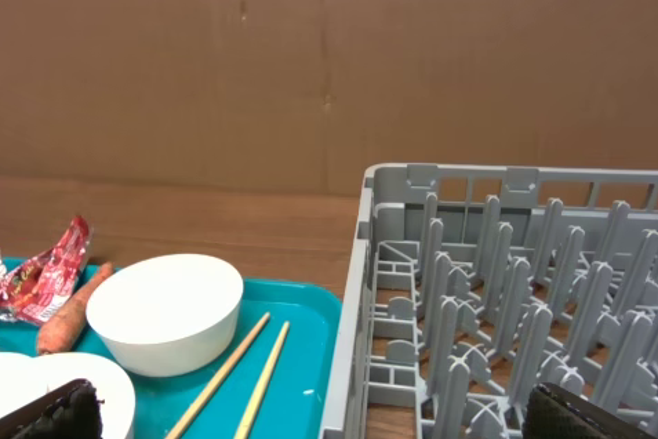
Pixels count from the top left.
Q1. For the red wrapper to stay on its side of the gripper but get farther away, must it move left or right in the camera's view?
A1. Left.

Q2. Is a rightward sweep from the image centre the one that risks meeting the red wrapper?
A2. No.

